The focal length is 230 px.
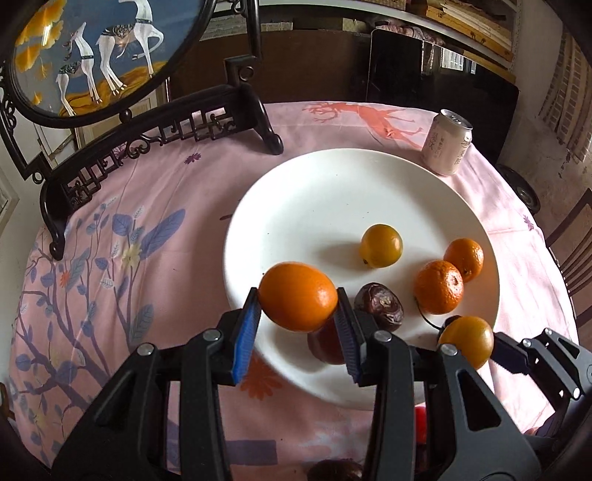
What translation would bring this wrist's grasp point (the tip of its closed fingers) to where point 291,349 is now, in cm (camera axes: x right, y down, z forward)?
(-0.3, 4.4, 1.1)

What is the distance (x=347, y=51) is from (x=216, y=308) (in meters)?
1.014

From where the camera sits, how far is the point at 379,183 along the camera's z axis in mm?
249

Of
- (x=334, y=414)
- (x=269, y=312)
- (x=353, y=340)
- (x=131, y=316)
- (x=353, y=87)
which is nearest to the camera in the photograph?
(x=353, y=340)

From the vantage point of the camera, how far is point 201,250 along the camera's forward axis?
0.199 metres

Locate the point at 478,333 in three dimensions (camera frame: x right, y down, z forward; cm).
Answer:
(10.2, 5.5, 8.8)

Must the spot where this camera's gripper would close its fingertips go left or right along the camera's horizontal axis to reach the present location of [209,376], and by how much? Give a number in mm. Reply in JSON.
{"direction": "left", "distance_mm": 27}

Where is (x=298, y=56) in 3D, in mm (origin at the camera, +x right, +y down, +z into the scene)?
(8, -730, 721)

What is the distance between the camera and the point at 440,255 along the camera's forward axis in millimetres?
199

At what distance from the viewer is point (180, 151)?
315mm

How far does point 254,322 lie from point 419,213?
21.5 cm

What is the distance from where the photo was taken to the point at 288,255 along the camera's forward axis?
19.8 cm

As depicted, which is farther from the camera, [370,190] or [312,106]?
[312,106]

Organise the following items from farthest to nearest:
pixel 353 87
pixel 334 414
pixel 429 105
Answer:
pixel 429 105 → pixel 353 87 → pixel 334 414

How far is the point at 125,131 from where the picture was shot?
0.718 ft

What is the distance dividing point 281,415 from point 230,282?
10.5 centimetres

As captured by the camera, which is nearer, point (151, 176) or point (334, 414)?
point (334, 414)

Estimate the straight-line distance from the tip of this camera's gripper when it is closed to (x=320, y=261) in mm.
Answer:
70

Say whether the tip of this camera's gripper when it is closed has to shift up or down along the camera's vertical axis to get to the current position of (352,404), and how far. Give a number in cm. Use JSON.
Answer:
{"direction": "down", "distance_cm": 6.7}

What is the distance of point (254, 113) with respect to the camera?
11.14 inches

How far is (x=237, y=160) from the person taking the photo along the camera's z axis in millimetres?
289

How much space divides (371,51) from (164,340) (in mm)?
1040

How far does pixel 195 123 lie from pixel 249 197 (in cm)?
19.1

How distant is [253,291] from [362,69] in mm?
1005

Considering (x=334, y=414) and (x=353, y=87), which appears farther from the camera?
(x=353, y=87)

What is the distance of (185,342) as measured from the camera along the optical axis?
0.491 ft

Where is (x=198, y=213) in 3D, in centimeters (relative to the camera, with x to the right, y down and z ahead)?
(-10.4, -2.2, 22.7)
